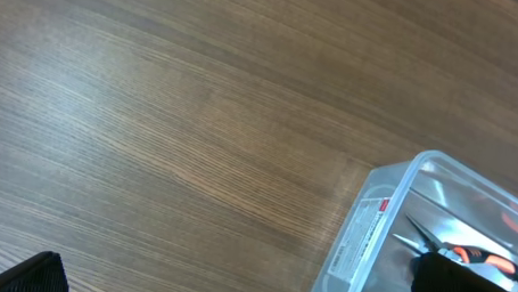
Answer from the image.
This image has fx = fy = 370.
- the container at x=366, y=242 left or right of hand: Right.
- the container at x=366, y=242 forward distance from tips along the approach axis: 6.7 in.
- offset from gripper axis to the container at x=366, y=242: Right by 4.0 in, down by 5.6 in.
